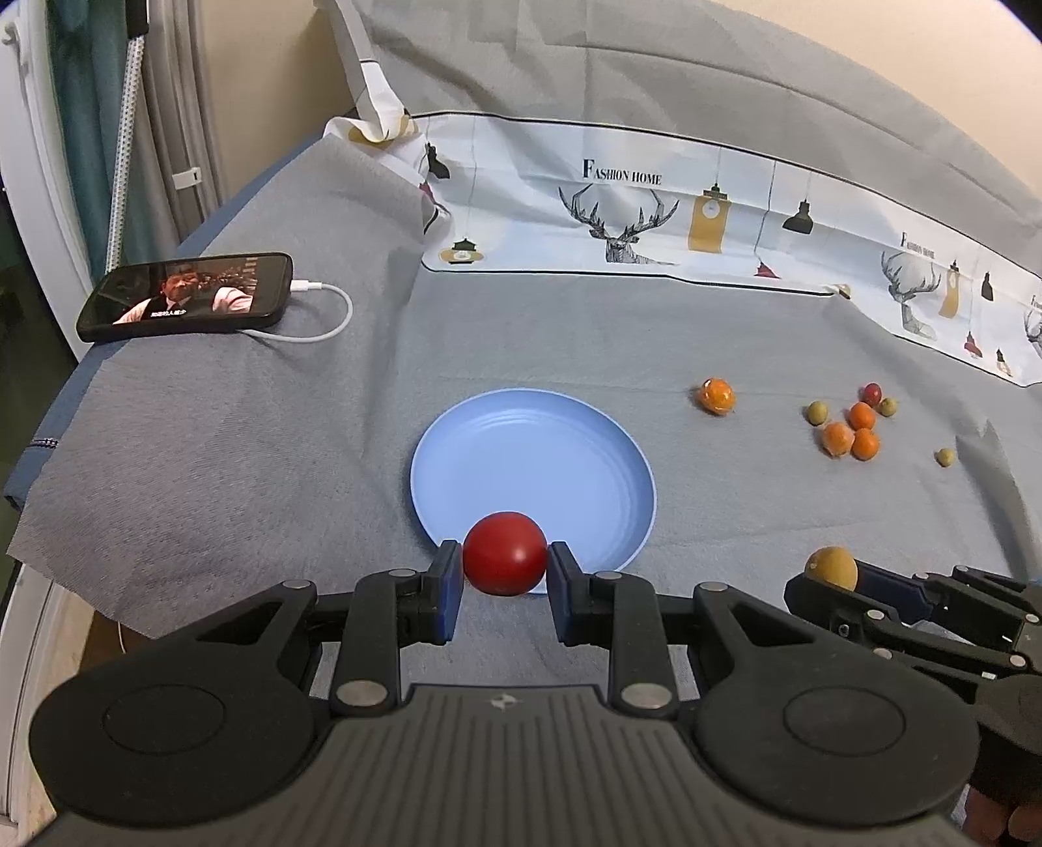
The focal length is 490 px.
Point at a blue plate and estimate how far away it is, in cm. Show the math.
Position in the image: (548, 457)
Endpoints: (414, 452), (656, 498)
Size in the image = √((656 - 414)² + (498 - 452)²) = 246 px
Actual size ≈ 20.4 cm
Depth = focal length · actual size / size in the image = 490 · 20.4 / 246 = 40.6 cm
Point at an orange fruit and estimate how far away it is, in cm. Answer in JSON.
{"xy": [866, 442], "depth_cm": 46.4}
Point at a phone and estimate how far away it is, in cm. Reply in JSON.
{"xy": [215, 292], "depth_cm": 27.9}
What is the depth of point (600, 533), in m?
0.383
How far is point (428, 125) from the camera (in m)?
0.580
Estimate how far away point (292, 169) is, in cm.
37.4
